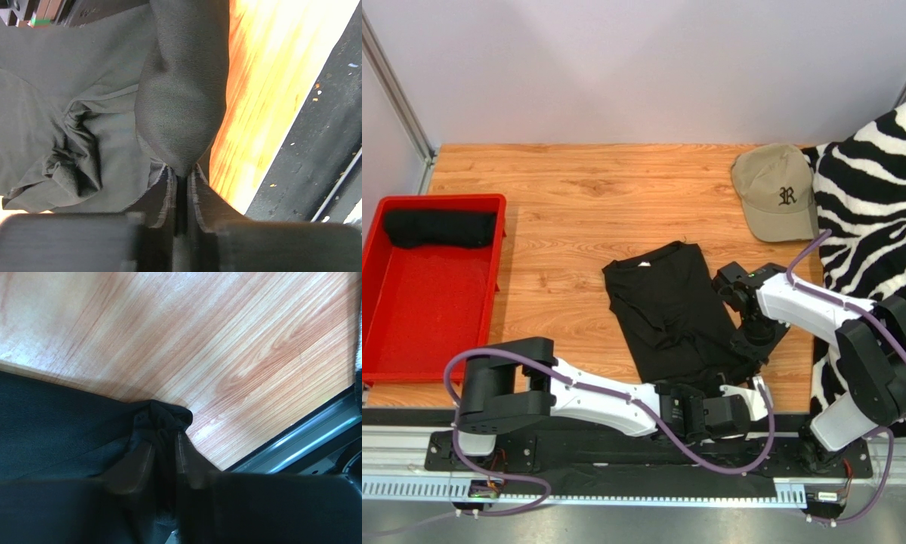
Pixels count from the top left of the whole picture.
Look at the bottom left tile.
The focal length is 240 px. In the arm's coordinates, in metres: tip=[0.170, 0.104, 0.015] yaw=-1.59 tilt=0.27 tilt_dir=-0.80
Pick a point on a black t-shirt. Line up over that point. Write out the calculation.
Black t-shirt: pixel (161, 419)
Spot straight below the gripper: (161, 427)
Gap right in the picture ≈ -0.001 m
Gap up in the picture ≈ 0.016 m
Picture right, in the arm's axes = (cos(yaw), sin(yaw)) = (cos(-1.59), sin(-1.59)) = (-0.019, -1.000)
Picture up, in the arm's axes = (-sin(yaw), cos(yaw)) = (1.000, -0.019)
Move = gap right · picture right + gap up · picture up = -0.001 · (-0.019, -1.000) + 0.016 · (1.000, -0.019) = (0.016, 0.001) m
New position = tip + move = (0.170, 0.104) + (0.016, 0.001) = (0.186, 0.105) m
Distance to move = √(0.016² + 0.001²) = 0.016 m
Lined up before the move (within 0.02 m)? 0.016 < 0.02, so yes
